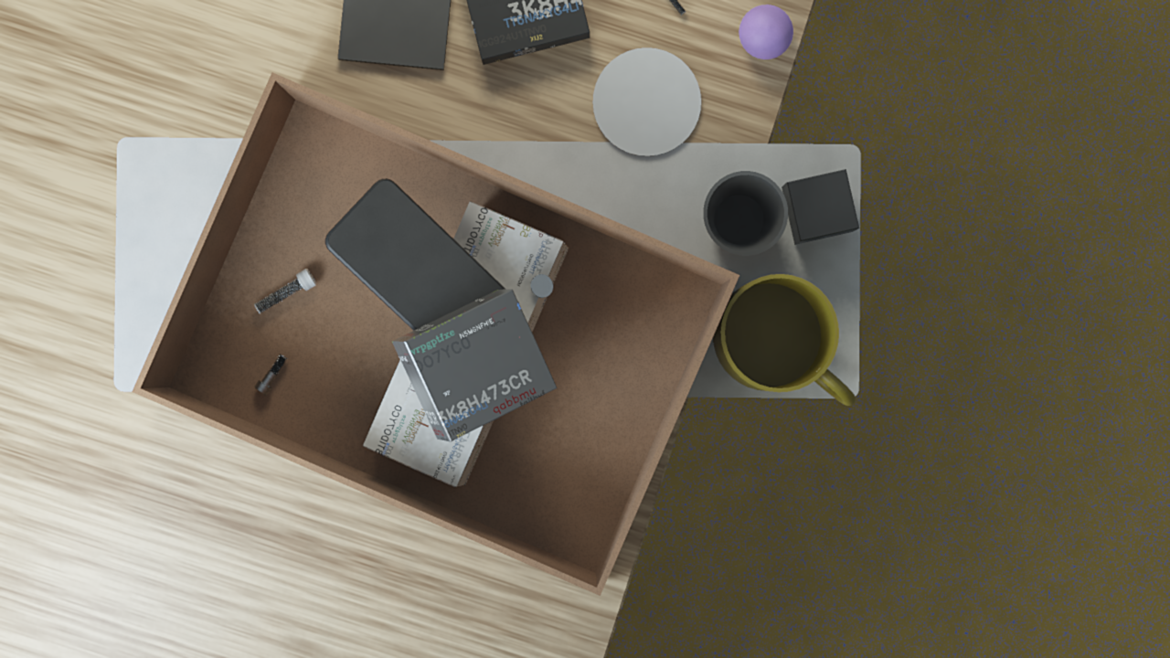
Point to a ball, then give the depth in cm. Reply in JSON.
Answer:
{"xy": [766, 32], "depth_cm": 173.5}

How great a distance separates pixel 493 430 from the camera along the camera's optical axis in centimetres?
176.8

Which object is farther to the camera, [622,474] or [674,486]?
[674,486]

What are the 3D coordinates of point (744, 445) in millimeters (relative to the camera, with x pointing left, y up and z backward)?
(-176, -129, -2455)

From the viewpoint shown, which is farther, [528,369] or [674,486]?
[674,486]

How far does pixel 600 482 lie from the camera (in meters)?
1.767

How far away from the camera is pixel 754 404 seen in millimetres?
2456

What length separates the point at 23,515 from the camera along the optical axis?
1.770 metres

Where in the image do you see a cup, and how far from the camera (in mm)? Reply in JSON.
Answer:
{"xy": [745, 213], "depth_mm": 1770}

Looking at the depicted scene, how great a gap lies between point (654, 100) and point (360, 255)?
27.9cm

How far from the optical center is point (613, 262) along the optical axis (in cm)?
177.1

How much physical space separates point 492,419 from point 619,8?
0.362 m

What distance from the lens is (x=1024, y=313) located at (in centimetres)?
245.8

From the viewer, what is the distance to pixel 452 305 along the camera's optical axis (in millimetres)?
1682

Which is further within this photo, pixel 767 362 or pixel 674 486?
pixel 674 486

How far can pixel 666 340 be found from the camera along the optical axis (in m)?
1.769

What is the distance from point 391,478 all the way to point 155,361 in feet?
0.714

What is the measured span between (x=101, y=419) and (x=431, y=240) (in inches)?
12.46

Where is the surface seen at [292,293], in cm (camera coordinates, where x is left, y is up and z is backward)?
(23.3, 2.8, -177.0)
